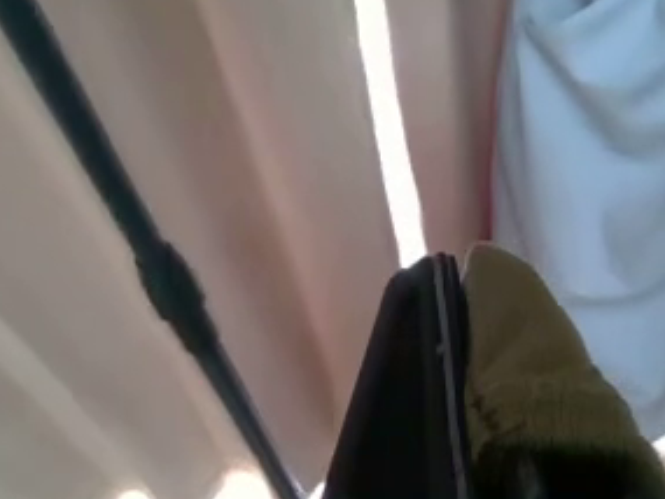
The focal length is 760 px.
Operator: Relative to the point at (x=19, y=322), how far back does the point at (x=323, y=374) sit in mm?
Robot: 252 mm
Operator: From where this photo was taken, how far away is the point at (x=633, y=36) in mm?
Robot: 448 mm
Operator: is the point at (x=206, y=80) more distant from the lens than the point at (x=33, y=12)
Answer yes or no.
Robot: Yes
